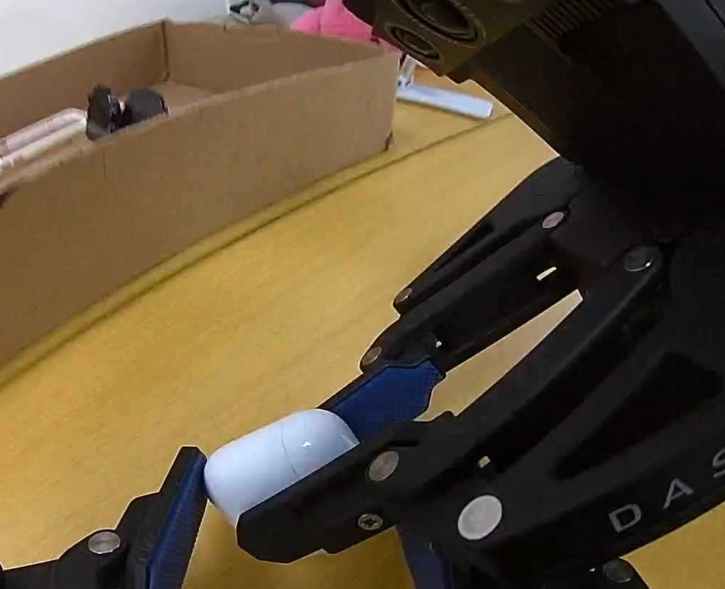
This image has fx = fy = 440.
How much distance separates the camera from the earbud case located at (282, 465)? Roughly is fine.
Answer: 0.10 m.
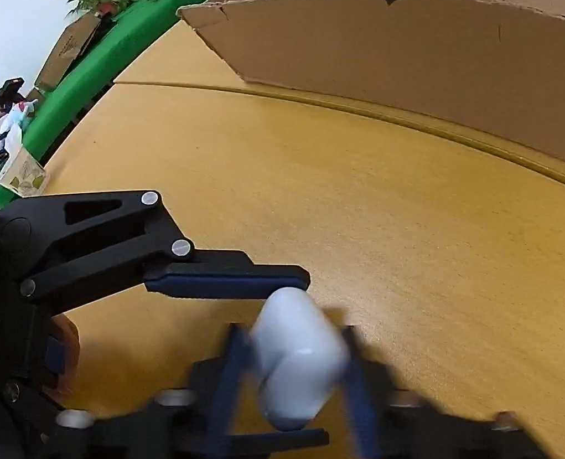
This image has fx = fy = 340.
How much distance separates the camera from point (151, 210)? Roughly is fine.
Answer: 0.13 m.
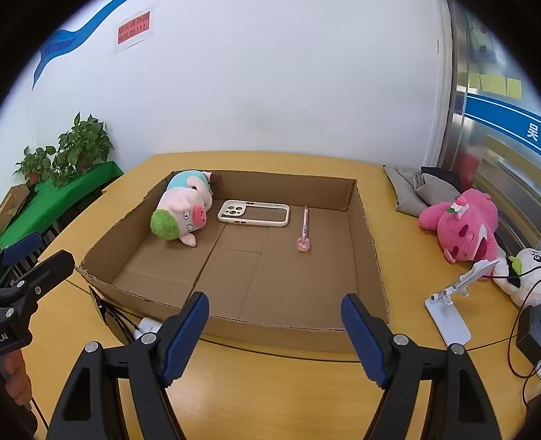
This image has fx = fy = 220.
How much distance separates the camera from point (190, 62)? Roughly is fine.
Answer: 0.69 m.
